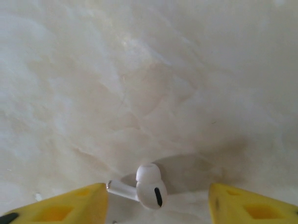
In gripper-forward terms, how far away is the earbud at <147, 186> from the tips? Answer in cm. 0.5 centimeters along the approach axis.
